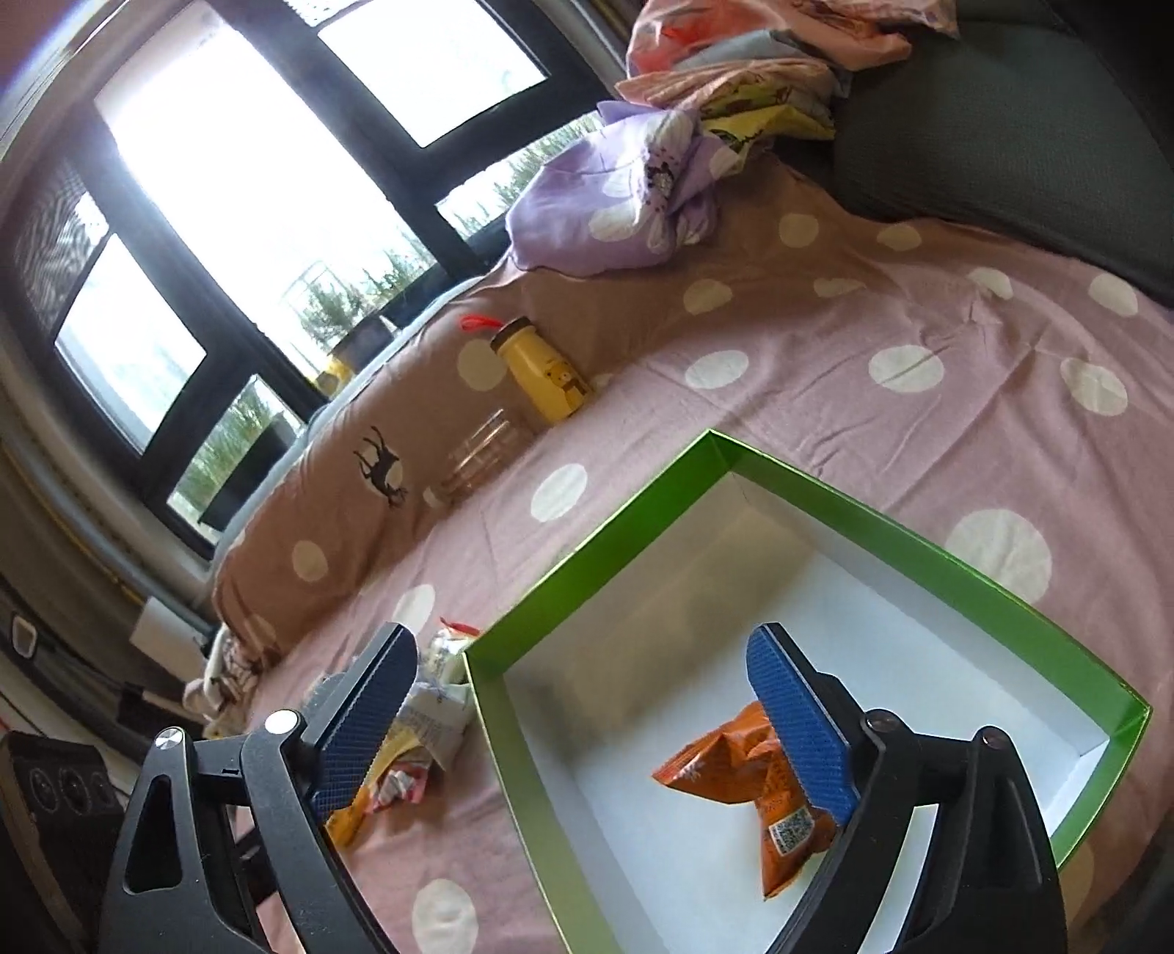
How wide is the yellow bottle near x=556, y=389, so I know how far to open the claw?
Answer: about 6.3 centimeters
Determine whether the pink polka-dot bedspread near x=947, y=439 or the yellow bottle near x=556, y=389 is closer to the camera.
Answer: the pink polka-dot bedspread
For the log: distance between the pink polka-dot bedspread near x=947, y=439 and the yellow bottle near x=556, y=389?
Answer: about 41.4 centimeters
